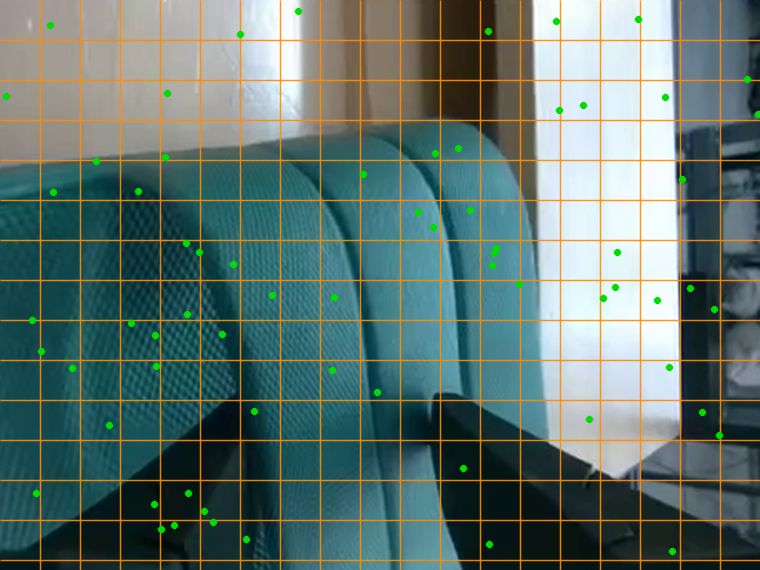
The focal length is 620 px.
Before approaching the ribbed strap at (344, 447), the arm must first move 4 mm to the left and 0 mm down.
